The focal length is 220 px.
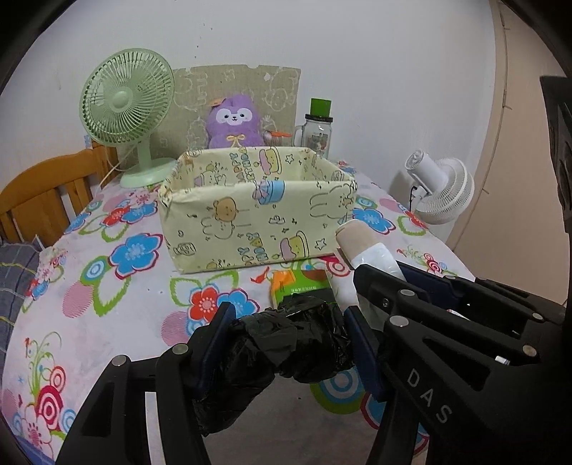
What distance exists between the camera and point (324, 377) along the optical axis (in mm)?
93

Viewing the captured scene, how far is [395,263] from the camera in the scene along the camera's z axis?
13.0 centimetres

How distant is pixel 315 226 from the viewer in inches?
9.11

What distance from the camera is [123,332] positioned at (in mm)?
157

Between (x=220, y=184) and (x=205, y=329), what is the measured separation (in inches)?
10.83

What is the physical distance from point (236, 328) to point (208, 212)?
0.12 metres

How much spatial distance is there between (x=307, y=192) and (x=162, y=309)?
0.597 feet

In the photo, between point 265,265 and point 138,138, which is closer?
point 265,265

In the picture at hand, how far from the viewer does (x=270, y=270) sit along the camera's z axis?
245 millimetres

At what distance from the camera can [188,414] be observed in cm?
4.2

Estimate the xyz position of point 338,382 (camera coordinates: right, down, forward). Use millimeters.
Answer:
(41, 107, 151)

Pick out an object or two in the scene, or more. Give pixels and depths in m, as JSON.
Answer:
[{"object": "crumpled black plastic bag", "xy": [279, 347], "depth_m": 0.080}, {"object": "green tissue pack", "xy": [300, 284], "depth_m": 0.200}]

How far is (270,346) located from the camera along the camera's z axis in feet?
0.26

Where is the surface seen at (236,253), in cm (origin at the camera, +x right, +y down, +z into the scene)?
(-5.3, 0.3, 22.3)

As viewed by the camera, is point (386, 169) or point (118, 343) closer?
point (118, 343)

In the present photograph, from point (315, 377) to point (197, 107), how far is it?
2.194ft

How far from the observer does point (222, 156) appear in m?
0.29

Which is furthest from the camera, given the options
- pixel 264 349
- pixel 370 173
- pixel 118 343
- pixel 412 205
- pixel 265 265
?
pixel 370 173
